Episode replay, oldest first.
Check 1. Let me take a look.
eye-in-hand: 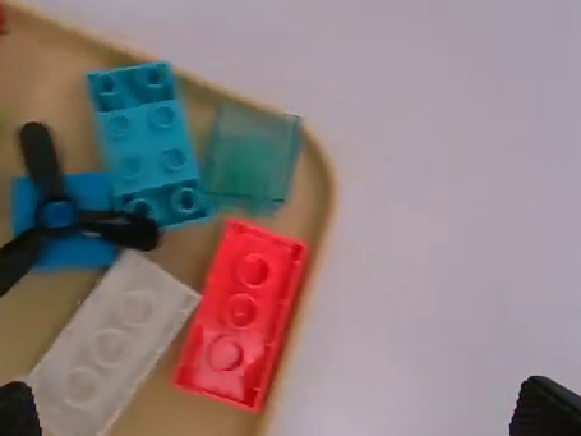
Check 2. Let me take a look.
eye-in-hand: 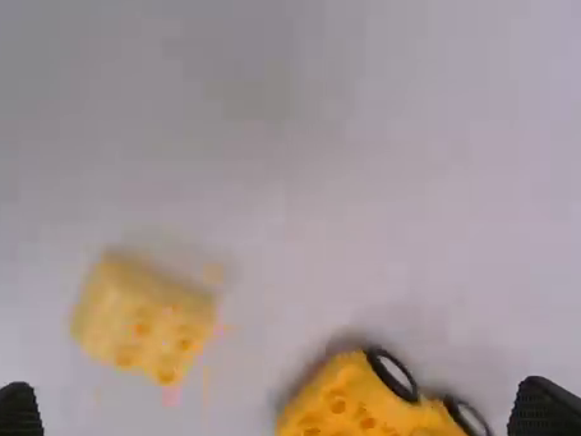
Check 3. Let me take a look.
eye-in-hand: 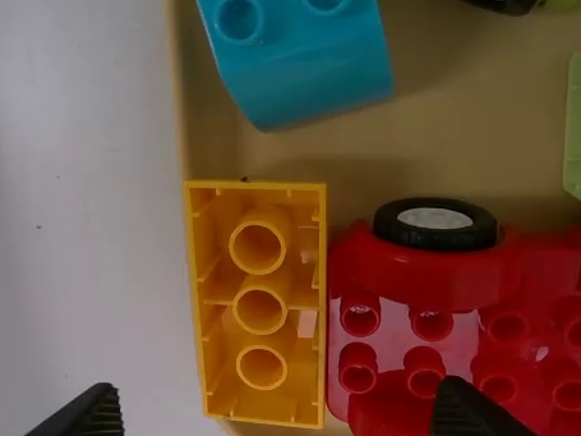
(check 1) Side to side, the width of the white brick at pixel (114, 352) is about 0.033 m.
